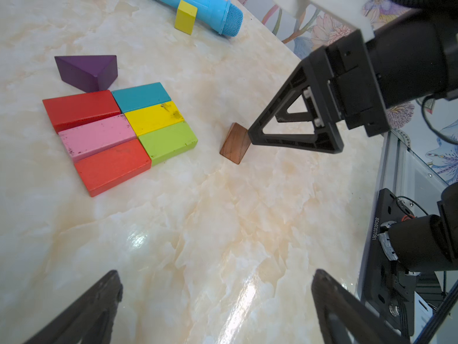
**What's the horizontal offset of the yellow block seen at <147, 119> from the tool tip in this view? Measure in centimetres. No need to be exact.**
From here, 8 centimetres left.

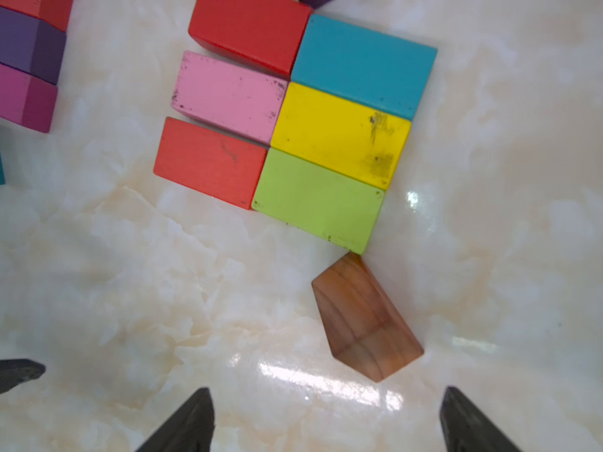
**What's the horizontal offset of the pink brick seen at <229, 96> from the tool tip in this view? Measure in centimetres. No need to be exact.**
From here, 5 centimetres left.

